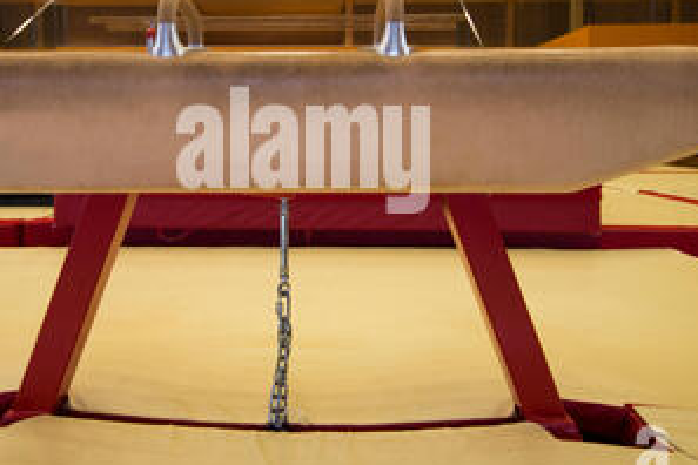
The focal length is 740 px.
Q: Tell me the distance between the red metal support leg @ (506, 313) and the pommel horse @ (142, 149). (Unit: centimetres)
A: 77.9 cm or so.
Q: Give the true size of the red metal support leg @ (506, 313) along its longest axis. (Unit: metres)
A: About 0.523 m, I think.
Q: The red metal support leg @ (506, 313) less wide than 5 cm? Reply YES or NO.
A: NO
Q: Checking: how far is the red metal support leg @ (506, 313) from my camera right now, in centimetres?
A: About 147.0 cm.
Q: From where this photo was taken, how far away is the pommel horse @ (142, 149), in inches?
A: About 52.3 in.
